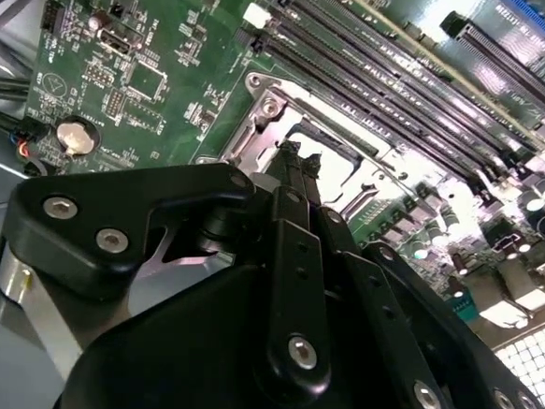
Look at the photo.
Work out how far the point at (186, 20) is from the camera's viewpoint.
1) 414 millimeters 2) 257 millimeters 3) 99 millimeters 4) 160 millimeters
4
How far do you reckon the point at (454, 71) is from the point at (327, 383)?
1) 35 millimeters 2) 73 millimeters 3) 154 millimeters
3
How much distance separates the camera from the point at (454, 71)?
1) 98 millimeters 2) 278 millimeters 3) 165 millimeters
3
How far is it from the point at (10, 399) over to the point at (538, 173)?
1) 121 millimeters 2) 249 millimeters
2
